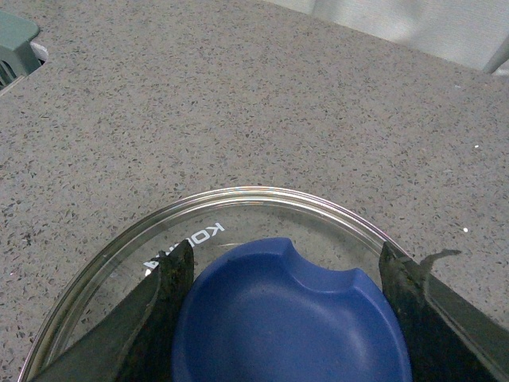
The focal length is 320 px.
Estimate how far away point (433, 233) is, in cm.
19.4
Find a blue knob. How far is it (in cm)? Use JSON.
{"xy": [286, 319], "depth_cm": 8.7}
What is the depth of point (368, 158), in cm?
22.3
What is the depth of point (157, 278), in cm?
7.8
